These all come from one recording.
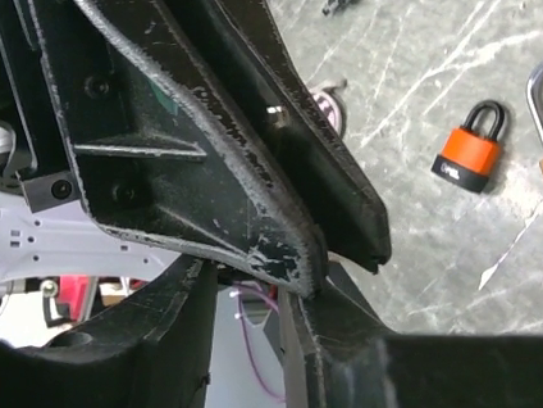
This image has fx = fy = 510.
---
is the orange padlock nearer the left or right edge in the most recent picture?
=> right
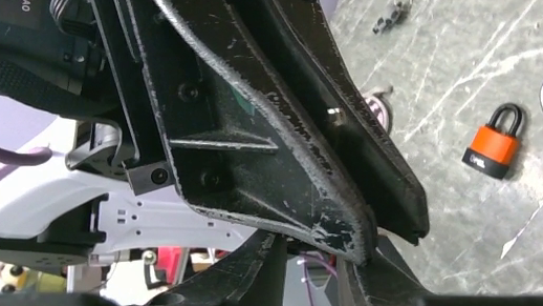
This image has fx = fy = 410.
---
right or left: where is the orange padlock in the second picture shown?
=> right
